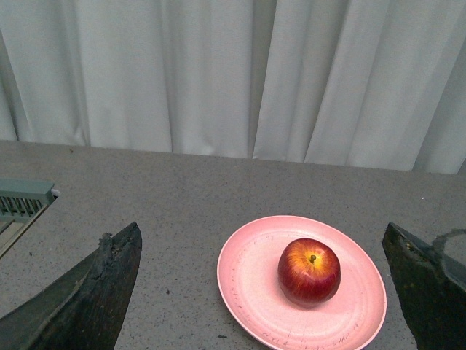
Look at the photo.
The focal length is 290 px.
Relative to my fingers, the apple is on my right.
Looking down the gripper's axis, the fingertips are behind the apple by 16cm.
